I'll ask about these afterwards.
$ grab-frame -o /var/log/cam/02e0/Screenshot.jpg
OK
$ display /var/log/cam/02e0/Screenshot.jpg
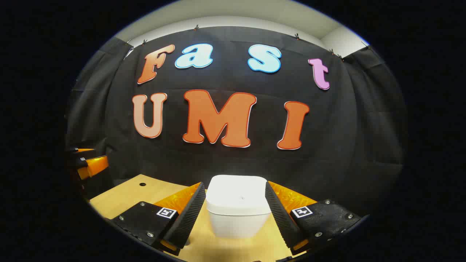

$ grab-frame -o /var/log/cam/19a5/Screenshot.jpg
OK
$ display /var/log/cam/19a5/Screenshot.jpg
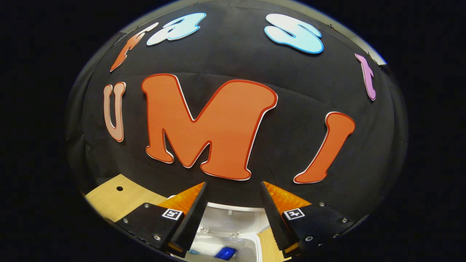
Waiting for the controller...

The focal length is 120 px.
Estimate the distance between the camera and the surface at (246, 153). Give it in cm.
28.7 centimetres
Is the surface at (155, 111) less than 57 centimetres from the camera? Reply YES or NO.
YES
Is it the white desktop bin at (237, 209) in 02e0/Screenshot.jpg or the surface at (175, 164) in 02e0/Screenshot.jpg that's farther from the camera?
The surface at (175, 164) in 02e0/Screenshot.jpg
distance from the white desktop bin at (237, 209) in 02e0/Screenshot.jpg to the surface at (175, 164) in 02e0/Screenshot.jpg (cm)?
56.6 centimetres
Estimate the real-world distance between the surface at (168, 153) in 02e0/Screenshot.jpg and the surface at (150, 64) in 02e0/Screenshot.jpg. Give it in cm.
70.4 centimetres
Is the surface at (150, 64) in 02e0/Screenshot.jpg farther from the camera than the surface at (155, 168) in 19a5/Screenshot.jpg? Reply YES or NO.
YES
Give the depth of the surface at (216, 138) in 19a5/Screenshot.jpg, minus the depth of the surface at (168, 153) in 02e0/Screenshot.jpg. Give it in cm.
-34.9 centimetres
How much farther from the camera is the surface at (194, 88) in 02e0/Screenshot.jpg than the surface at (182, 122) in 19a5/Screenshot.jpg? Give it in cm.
27.3 centimetres
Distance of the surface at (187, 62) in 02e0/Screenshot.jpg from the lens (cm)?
51.3 centimetres
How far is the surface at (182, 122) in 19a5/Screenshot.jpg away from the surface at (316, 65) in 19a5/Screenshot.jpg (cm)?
39.6 centimetres
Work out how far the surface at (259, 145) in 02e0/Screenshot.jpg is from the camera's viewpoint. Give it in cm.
60.7 centimetres
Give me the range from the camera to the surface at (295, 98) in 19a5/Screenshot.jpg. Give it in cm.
23.5 centimetres
